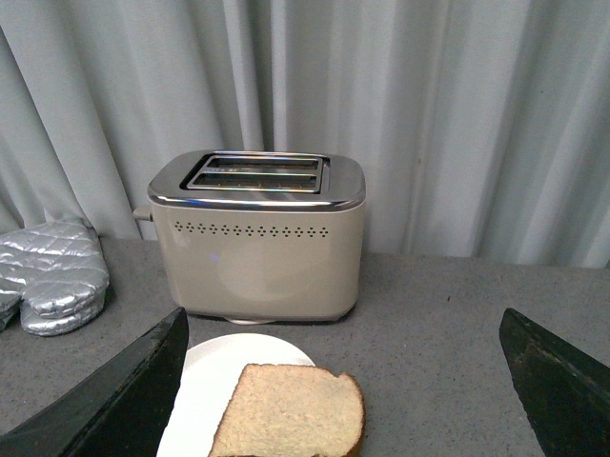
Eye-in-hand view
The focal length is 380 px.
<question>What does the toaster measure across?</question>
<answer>around 23.5 centimeters</answer>
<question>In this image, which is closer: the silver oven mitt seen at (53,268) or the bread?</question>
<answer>the bread</answer>
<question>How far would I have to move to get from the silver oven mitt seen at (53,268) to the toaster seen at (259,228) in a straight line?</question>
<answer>around 35.0 centimeters</answer>
